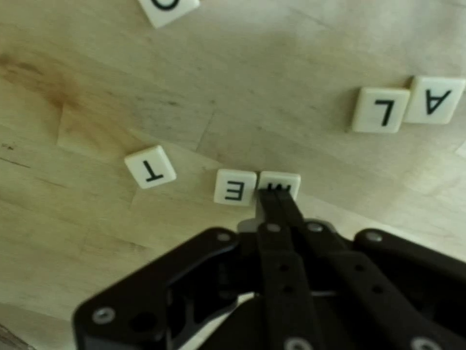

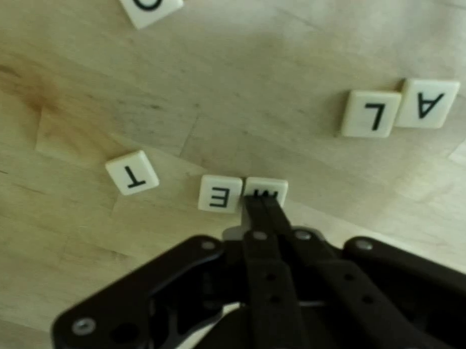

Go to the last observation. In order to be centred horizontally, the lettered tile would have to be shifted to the left.
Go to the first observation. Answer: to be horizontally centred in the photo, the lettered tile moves left.
